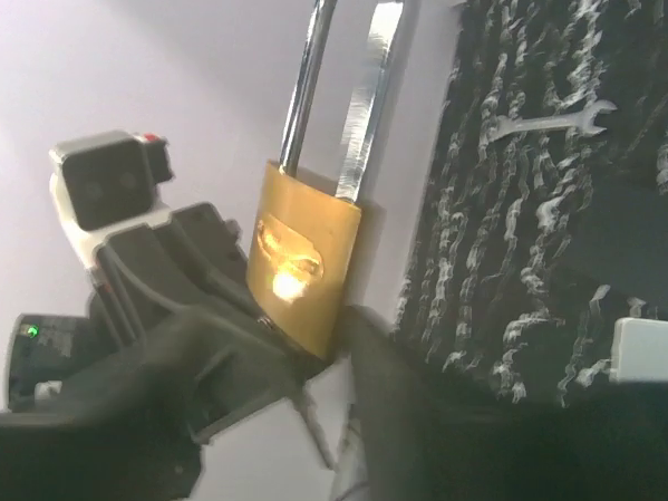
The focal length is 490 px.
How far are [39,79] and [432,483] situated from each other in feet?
2.486

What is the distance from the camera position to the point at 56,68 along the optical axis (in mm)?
639

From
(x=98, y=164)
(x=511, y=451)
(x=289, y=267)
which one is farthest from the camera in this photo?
(x=98, y=164)

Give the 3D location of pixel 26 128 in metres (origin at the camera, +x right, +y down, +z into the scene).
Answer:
(-0.433, -0.171, 0.634)

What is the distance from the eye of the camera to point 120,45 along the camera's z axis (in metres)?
0.669

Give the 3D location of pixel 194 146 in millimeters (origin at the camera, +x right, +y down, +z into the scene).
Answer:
(-217, -161, 733)

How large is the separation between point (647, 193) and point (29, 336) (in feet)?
1.731

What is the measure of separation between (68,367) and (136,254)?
0.095m

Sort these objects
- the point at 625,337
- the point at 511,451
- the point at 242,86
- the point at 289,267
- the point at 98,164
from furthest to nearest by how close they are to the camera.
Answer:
the point at 242,86
the point at 625,337
the point at 98,164
the point at 289,267
the point at 511,451

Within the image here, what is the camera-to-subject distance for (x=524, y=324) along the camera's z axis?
614 mm

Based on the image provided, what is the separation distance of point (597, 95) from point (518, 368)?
1.081 ft

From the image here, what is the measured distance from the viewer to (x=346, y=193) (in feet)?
0.409

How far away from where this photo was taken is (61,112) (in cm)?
65.0

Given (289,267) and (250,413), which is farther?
(250,413)

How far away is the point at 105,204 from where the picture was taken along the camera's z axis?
229mm

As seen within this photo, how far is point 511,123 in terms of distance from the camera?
2.270ft

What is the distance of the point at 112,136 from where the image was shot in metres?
0.235

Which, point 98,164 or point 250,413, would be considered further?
point 98,164

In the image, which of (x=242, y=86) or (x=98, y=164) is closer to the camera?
(x=98, y=164)

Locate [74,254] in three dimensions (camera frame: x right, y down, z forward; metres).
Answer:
(-0.389, 0.007, 0.684)

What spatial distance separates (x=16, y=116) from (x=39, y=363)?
21.17 inches

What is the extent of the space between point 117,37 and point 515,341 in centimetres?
68.1

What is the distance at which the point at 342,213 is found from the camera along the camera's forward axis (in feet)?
0.403
